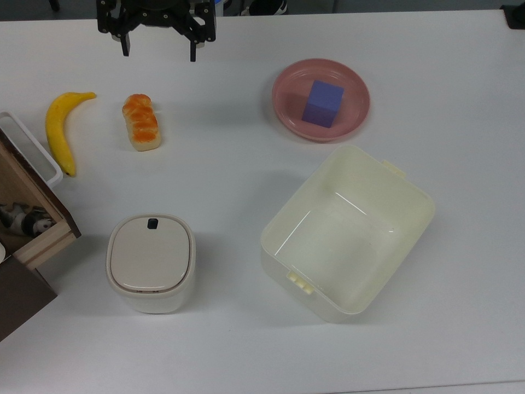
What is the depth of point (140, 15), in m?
0.592
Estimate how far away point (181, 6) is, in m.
0.588
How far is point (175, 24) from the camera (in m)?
0.607
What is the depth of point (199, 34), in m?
0.636
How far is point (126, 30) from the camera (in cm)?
62.7
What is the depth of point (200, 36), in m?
0.639
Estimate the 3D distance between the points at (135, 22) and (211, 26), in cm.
9.5
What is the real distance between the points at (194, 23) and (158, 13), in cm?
5.8
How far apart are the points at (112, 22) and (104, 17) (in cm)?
2.3
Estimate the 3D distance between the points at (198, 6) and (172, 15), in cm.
3.3
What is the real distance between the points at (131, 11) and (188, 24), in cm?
7.3
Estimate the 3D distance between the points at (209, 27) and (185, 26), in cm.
3.0
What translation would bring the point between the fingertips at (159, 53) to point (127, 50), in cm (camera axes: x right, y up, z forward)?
-4.1, -0.1, -1.7
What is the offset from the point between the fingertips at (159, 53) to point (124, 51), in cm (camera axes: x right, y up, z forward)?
-4.5, -0.2, -1.7
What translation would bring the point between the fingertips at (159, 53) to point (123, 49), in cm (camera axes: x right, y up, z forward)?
-4.6, -0.1, -2.0
